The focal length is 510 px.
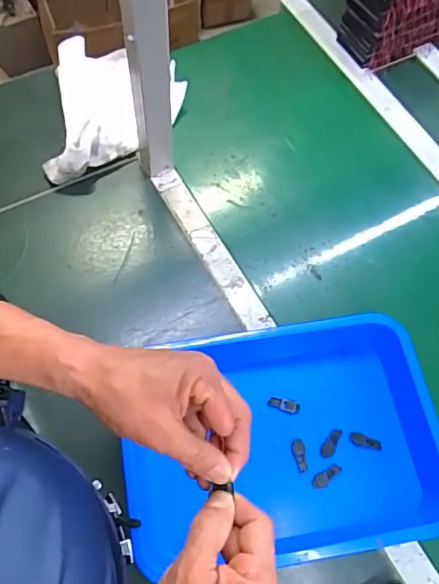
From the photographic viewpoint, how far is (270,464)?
603 millimetres

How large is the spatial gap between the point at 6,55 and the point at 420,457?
5.206 ft

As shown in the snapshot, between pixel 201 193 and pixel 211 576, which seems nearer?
pixel 211 576

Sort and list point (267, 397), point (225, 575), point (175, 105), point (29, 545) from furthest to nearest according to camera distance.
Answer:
point (175, 105), point (267, 397), point (225, 575), point (29, 545)

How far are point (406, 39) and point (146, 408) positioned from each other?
86.1 centimetres

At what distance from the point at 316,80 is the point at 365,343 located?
497mm

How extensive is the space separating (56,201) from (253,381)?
0.396 meters

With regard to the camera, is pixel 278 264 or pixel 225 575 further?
pixel 278 264

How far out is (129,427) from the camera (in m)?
0.339

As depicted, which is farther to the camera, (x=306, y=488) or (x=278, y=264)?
(x=278, y=264)

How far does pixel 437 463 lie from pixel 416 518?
0.069 meters

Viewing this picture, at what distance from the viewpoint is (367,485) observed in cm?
59.2

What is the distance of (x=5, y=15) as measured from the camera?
1.577 metres

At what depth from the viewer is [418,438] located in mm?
609

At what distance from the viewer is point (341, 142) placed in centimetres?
84.2

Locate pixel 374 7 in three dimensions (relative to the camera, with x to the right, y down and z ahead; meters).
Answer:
(0.252, -0.461, 0.877)

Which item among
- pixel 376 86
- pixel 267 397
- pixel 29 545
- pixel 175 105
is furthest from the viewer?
pixel 376 86

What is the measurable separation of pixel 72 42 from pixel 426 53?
0.610m

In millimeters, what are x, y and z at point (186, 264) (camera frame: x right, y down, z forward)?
(-48, -38, 740)

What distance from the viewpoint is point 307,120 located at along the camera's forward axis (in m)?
0.864

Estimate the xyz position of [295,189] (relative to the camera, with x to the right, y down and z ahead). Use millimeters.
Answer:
(115, -154, 794)

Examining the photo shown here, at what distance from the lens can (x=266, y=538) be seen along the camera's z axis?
1.102 feet

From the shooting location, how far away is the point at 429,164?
823mm
